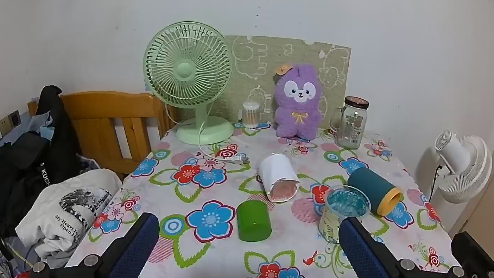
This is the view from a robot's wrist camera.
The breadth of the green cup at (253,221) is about 2 inches.
